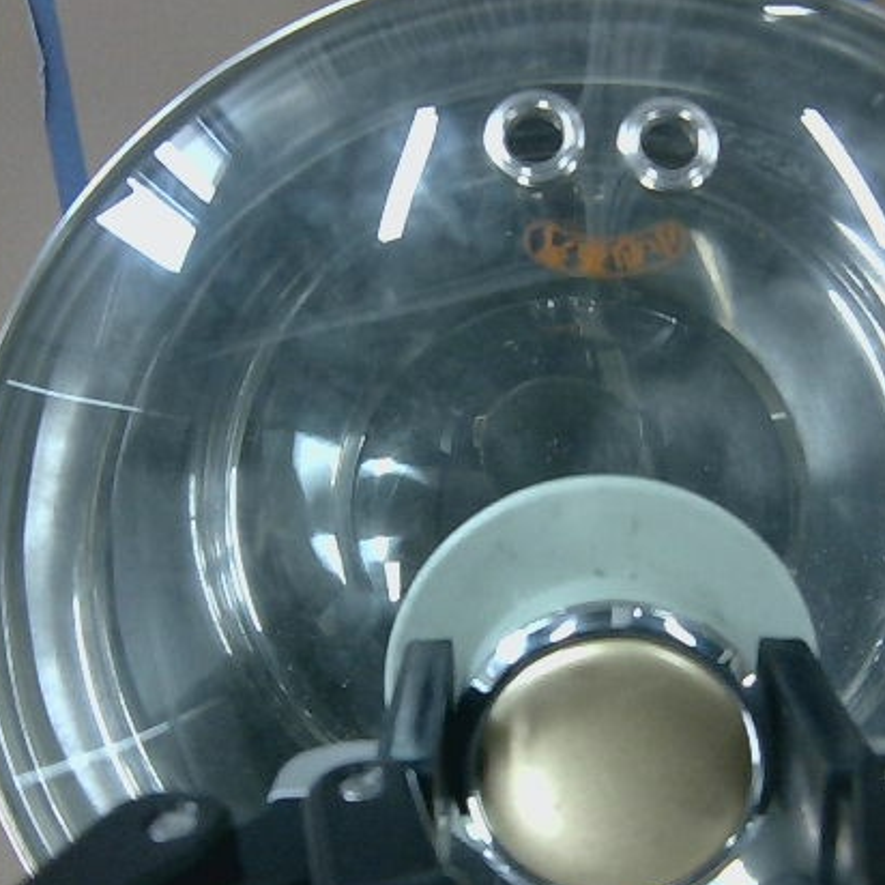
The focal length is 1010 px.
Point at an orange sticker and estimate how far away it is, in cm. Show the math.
Position in the image: (600, 258)
Opposite edges: (527, 251), (684, 248)
Size in the image = √((684 − 527)² + (251 − 248)²) = 157 px
True size ≈ 3.2 cm
Depth = focal length × true size / size in the image = 1010 × 3.2 / 157 = 20.6 cm
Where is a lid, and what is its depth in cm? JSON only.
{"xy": [677, 222], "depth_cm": 20.1}
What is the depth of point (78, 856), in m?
0.099
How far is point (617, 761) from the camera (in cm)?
13.5
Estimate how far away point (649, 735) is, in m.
0.134
